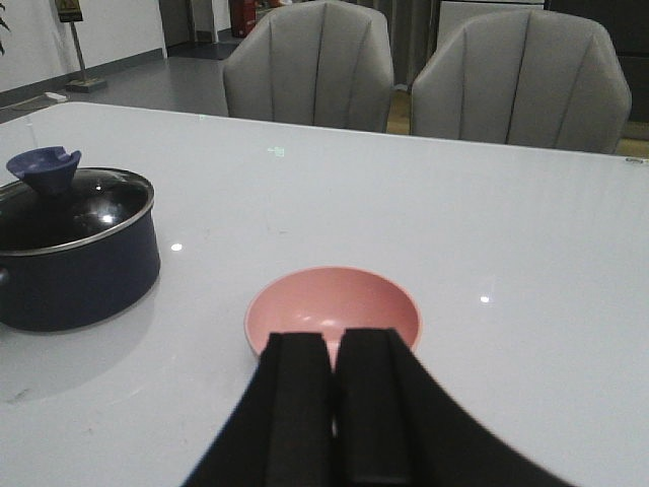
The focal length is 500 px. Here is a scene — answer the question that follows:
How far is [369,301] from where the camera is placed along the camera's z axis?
0.428 meters

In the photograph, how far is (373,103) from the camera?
1278 millimetres

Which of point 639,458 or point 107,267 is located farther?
point 107,267

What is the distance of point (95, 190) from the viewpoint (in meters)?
0.488

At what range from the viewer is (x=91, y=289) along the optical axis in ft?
1.438

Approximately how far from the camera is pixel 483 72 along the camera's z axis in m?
1.228

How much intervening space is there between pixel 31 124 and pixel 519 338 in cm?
95.1

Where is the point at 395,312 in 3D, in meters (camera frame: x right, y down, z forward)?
(0.060, 0.066, 0.407)

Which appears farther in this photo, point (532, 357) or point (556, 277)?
point (556, 277)

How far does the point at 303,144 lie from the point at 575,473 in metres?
0.656

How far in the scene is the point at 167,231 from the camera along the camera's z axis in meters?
0.607

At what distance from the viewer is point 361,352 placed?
0.351ft

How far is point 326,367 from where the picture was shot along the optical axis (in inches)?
4.02

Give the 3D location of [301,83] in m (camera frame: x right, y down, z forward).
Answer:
(-0.057, -0.421, 1.424)

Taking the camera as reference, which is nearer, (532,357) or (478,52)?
(532,357)

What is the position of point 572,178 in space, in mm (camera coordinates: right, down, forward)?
(368, -79, 739)

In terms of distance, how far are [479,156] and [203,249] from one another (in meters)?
0.482

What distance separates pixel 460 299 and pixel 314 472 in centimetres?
43.7

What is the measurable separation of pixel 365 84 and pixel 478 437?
1291mm

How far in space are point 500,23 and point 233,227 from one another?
3.090ft

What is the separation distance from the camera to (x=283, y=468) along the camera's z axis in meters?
0.077

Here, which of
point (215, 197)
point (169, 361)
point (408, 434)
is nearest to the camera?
point (408, 434)

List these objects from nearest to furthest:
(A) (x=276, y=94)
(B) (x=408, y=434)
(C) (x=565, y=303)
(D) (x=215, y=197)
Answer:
(B) (x=408, y=434) < (C) (x=565, y=303) < (D) (x=215, y=197) < (A) (x=276, y=94)
